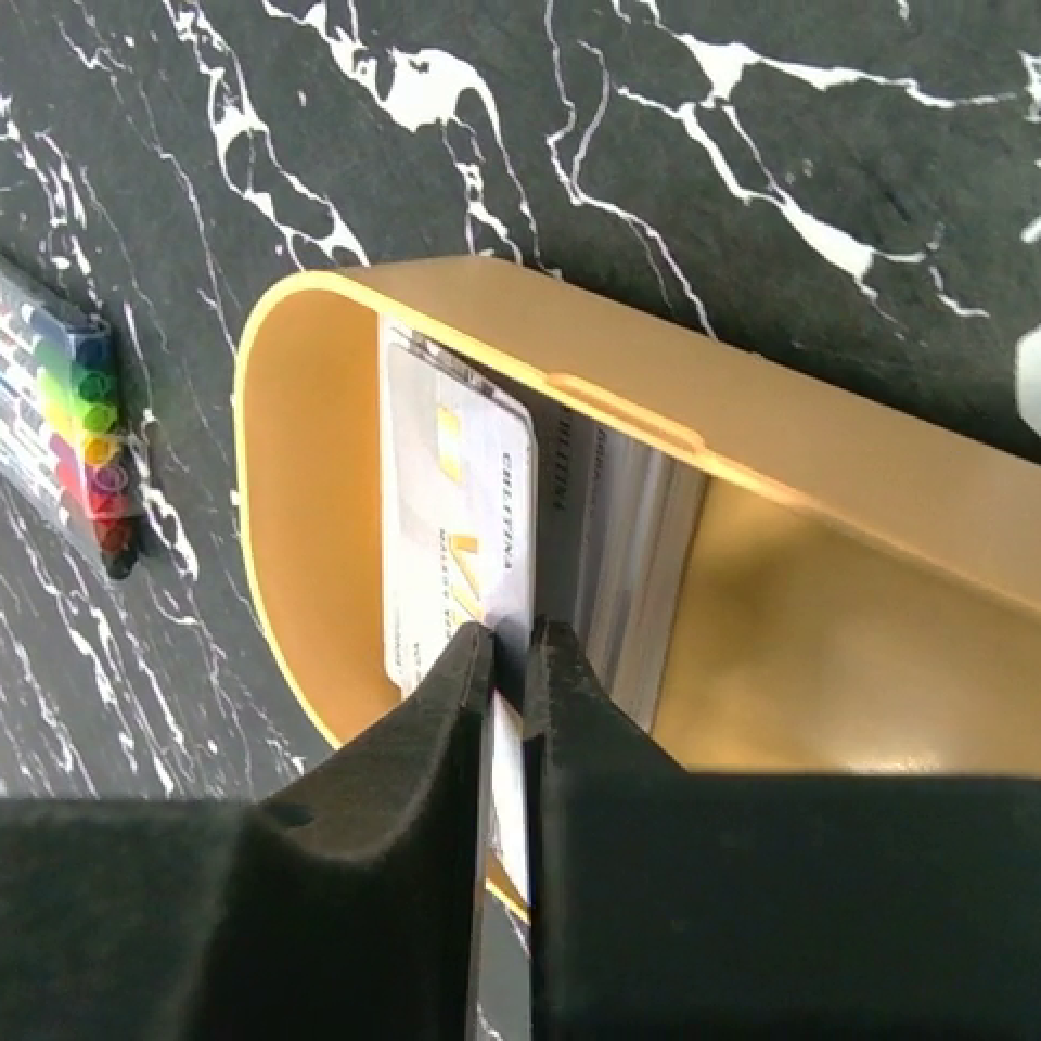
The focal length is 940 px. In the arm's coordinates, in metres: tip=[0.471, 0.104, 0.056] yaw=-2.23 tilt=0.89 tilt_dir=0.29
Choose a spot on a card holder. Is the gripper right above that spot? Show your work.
Card holder: pixel (955, 617)
Going straight down, the gripper lands at: (587, 605)
Offset right in the image ≈ 0.052 m
Offset up in the image ≈ 0.009 m
Image right, in the arm's axes = (cos(yaw), sin(yaw)) = (cos(-2.23), sin(-2.23)) = (-0.612, -0.790)
Image up, in the arm's axes = (-sin(yaw), cos(yaw)) = (0.790, -0.612)
Move = offset right * image right + offset up * image up = 0.052 * (-0.612, -0.790) + 0.009 * (0.790, -0.612) = (-0.025, -0.047) m
New position = tip + move = (0.471, 0.104) + (-0.025, -0.047) = (0.446, 0.057) m
Length of the move = sqrt((-0.025)^2 + (-0.047)^2) = 0.053 m
Lined up (within 0.02 m)? 0.053 >= 0.02, so no
